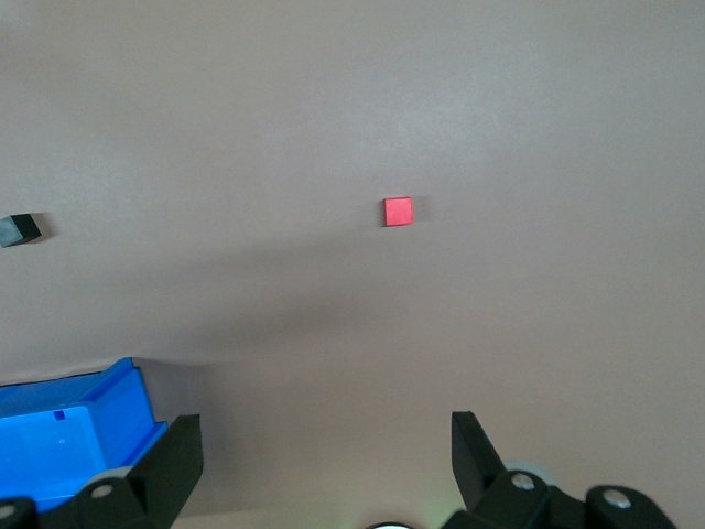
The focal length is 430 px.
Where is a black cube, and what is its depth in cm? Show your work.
Position in the image: (18, 228)
Endpoints: (16, 215), (21, 244)
Apparent size = √((21 - 16)² + (244 - 215)²) = 29 px
Actual size ≈ 4.0 cm
Depth = focal length × actual size / apparent size = 430 × 4.0 / 29 = 59.3 cm
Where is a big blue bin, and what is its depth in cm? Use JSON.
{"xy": [47, 440], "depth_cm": 68.5}
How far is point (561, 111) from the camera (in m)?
0.559
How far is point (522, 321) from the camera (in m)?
0.623
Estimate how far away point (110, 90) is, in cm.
57.3
